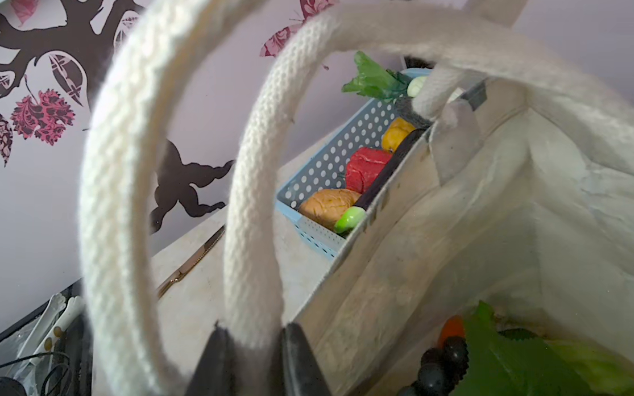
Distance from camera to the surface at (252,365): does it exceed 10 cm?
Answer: No.
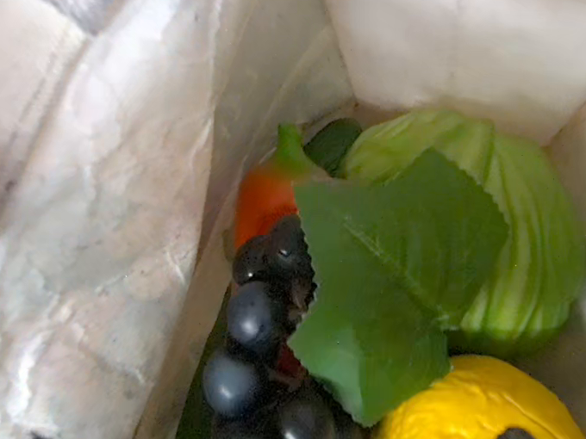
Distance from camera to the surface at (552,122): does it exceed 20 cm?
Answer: Yes.
